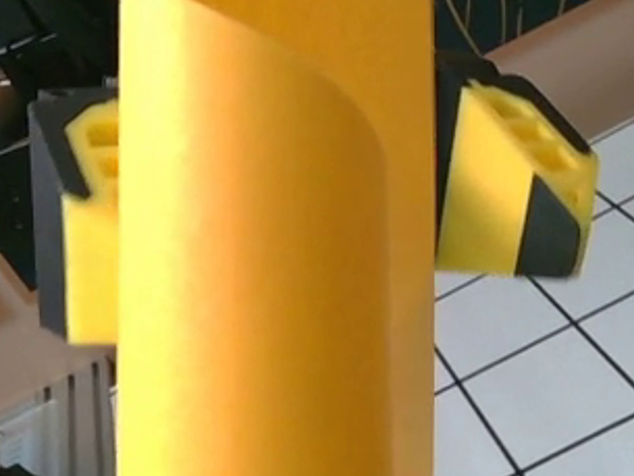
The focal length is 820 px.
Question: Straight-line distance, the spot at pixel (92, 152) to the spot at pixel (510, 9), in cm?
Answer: 69.6 cm

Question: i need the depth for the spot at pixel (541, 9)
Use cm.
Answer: I'd say 81.2 cm.

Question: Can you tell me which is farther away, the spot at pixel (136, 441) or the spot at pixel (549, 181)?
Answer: I'd go with the spot at pixel (549, 181).

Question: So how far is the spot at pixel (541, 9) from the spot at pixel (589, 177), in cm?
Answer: Approximately 64.3 cm.

